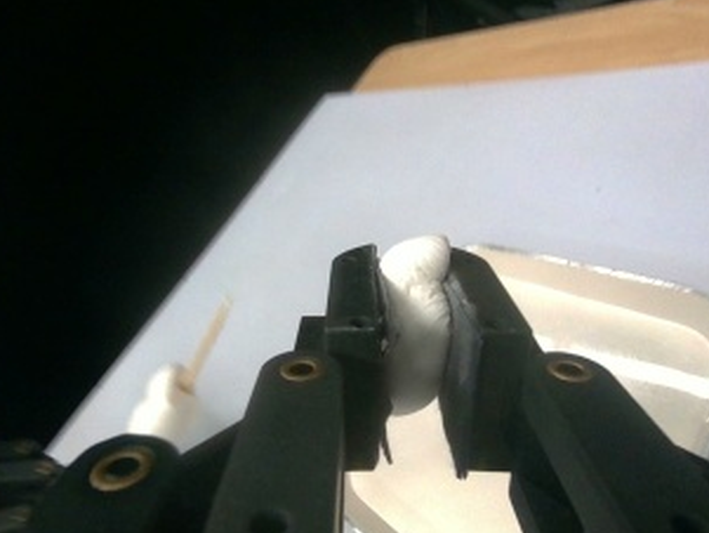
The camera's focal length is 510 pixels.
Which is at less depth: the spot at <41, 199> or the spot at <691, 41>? The spot at <691, 41>.
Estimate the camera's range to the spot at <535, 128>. Estimated at 331 mm.
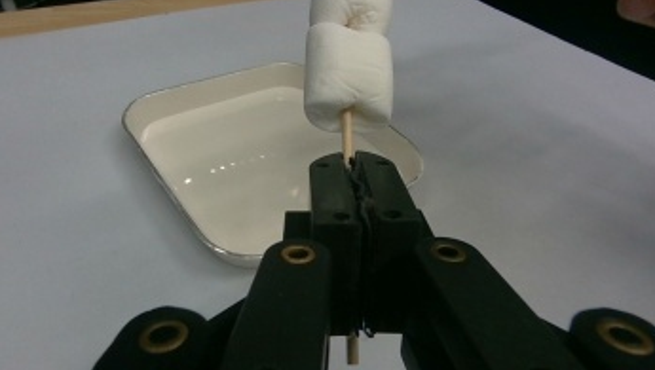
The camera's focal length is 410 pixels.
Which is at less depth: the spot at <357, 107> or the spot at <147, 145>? The spot at <357, 107>.
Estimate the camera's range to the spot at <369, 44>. Estimated at 97 mm.
